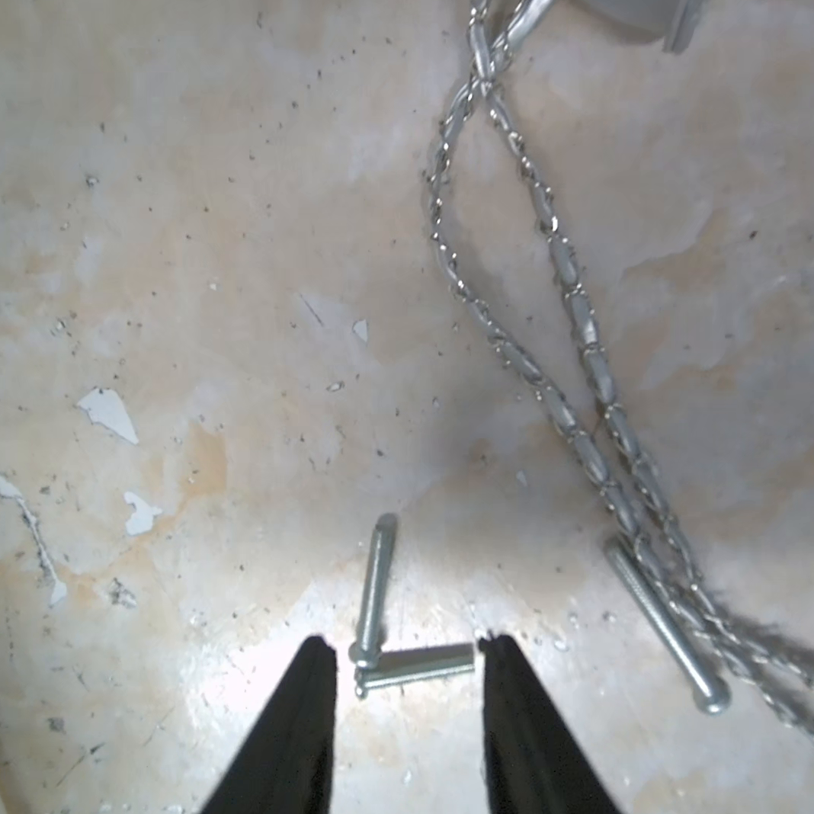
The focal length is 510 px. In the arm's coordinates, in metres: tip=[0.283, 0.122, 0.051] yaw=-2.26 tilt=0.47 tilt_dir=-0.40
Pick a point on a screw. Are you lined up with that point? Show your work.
Screw: at (379, 565)
Going straight down, the gripper lands at: (404, 579)
Offset right in the image ≈ -0.007 m
Offset up in the image ≈ 0.003 m
Image right, in the arm's axes = (cos(yaw), sin(yaw)) = (cos(-2.26), sin(-2.26)) = (-0.636, -0.772)
Image up, in the arm's axes = (-sin(yaw), cos(yaw)) = (0.772, -0.636)
Move = offset right × image right + offset up × image up = -0.007 × (-0.636, -0.772) + 0.003 × (0.772, -0.636) = (0.007, 0.003) m
Target = tip + move = (0.283, 0.122) + (0.007, 0.003) = (0.290, 0.125) m
Distance to move = √(0.007² + 0.003²) = 0.008 m
Lined up (within 0.02 m)? 0.008 < 0.02, so yes
